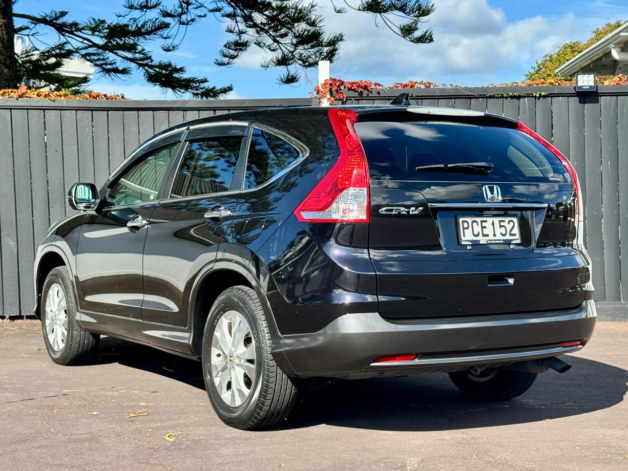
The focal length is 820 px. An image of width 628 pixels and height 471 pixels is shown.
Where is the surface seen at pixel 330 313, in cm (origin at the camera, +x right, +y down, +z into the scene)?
(8, 37, 387)

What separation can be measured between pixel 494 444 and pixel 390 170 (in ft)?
4.86

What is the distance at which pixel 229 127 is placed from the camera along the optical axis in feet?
16.3

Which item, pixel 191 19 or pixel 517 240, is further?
pixel 191 19

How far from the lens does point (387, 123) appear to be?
4.28 metres

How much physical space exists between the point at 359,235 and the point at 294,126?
0.87m

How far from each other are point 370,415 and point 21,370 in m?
3.00

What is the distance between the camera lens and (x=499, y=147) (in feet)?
14.7

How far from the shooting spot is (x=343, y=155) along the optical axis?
13.1ft

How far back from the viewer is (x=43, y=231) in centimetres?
892

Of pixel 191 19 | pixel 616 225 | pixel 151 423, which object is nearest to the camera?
pixel 151 423

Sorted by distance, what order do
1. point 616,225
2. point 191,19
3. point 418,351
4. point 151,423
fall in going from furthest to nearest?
point 191,19 > point 616,225 > point 151,423 > point 418,351

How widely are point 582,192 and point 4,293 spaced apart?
628 cm

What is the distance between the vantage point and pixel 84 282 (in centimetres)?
605

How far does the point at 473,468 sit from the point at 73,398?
2793 millimetres

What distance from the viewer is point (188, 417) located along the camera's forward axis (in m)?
4.79

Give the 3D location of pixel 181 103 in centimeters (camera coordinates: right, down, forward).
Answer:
(-146, -146, 904)

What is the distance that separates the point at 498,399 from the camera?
17.2ft

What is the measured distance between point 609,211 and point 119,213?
5.39 m

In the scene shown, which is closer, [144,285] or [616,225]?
[144,285]

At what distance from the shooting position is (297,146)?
4.29 metres

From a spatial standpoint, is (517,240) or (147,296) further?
(147,296)

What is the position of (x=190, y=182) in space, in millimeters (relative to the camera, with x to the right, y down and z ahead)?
(-767, -333, 5114)
